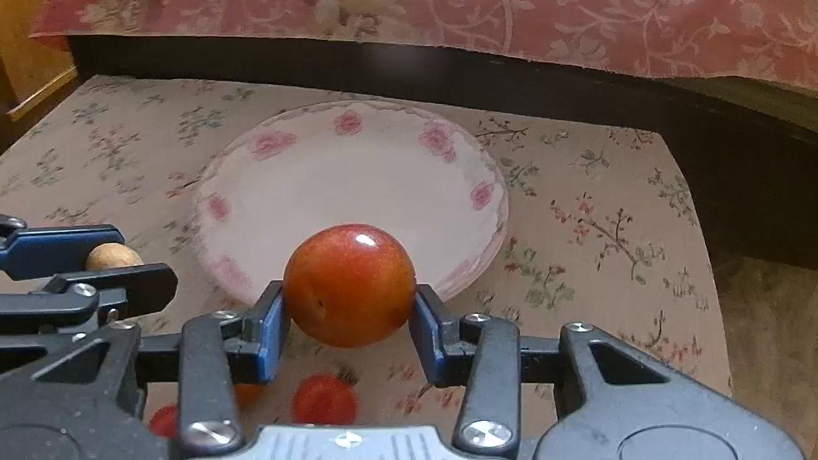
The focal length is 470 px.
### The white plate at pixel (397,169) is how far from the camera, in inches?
It's 12.3in away.

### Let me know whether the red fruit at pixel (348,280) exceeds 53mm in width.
no

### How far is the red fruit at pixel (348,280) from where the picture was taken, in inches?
About 4.8in.

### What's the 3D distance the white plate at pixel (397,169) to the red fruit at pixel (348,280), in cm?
19.7cm or so.

